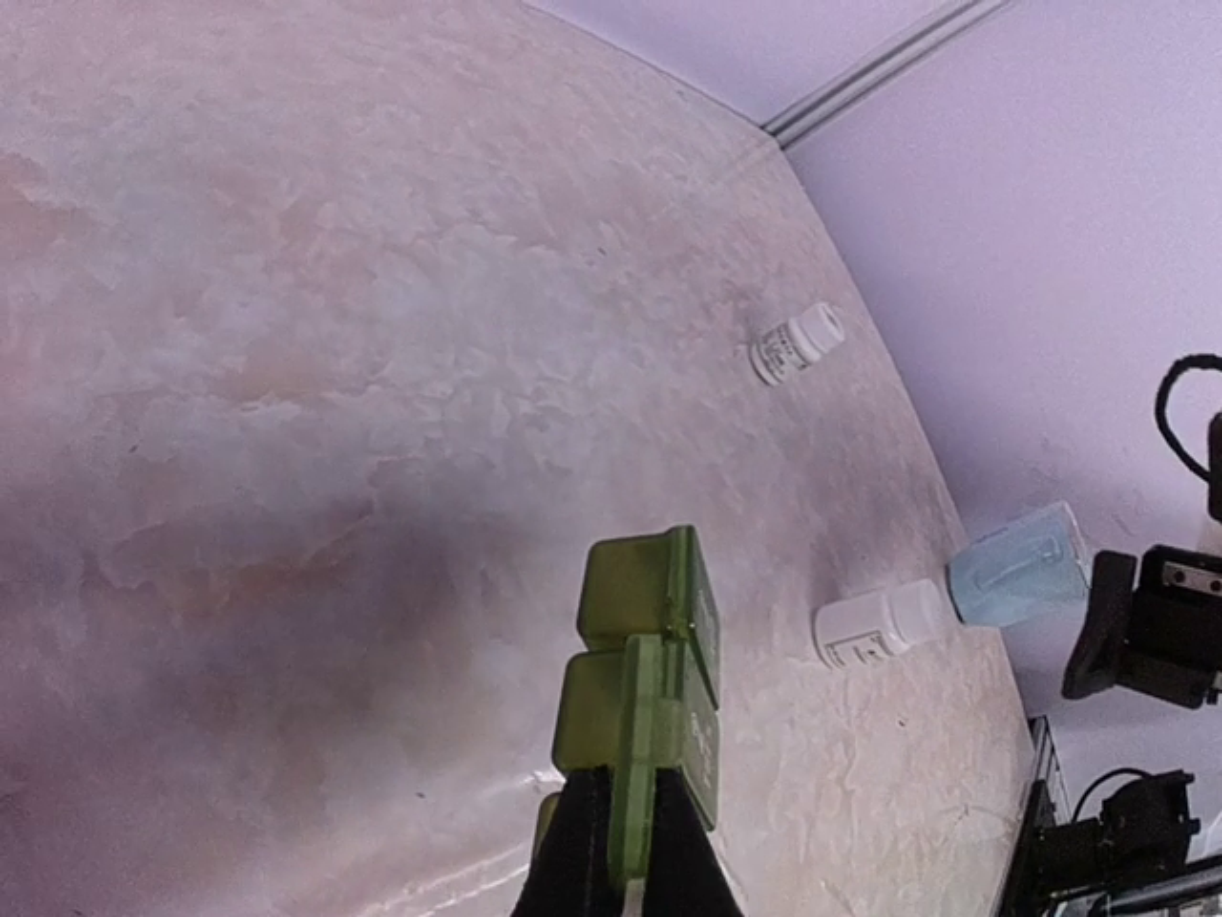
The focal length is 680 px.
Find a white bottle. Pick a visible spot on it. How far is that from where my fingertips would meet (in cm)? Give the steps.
Where the fingertips would meet: at (621, 793), depth ≈ 9.4 cm
White bottle: at (795, 344), depth ≈ 35.9 cm
Ahead = object depth - fingertip depth = 35.9 - 9.4 = 26.5 cm
Right of the fingertips ≈ 9.9 cm
Down from the fingertips ≈ -11.4 cm
Total distance = sqrt(ahead^2 + right^2 + down^2) = sqrt(26.5^2 + 9.9^2 + (-11.4)^2) = 30.5 cm
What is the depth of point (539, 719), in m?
0.19
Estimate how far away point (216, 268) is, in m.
0.16
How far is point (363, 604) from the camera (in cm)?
16.3
